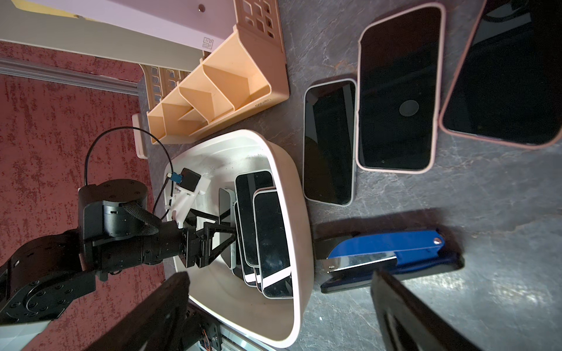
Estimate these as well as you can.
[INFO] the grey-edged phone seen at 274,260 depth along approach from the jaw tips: 15.3 centimeters
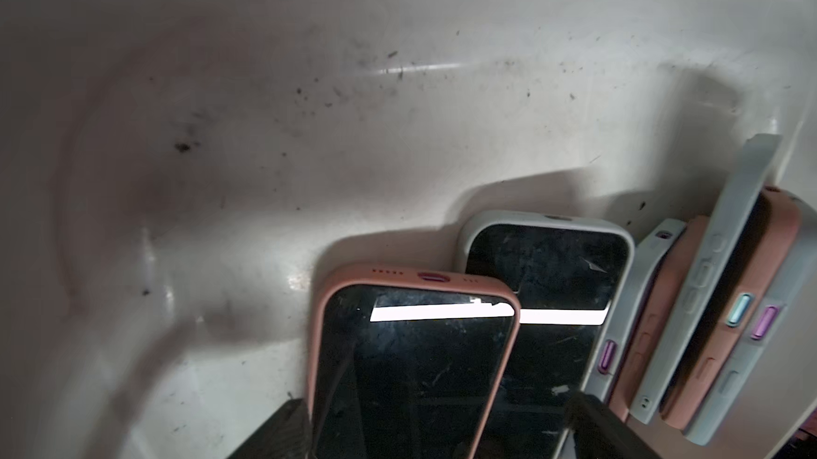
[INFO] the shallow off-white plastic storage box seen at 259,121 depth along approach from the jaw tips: 2.2 centimeters
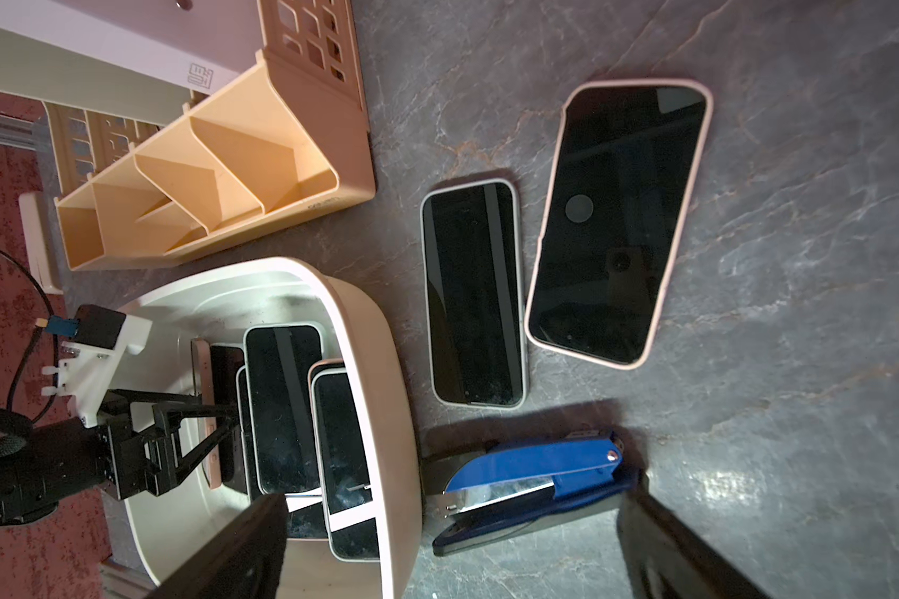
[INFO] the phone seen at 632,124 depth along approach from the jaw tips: 16.9 centimeters
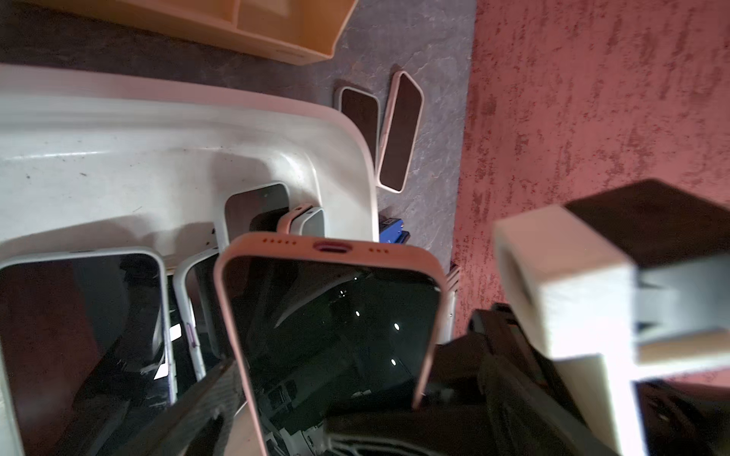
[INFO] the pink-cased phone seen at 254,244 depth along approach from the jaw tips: 0.8 centimeters
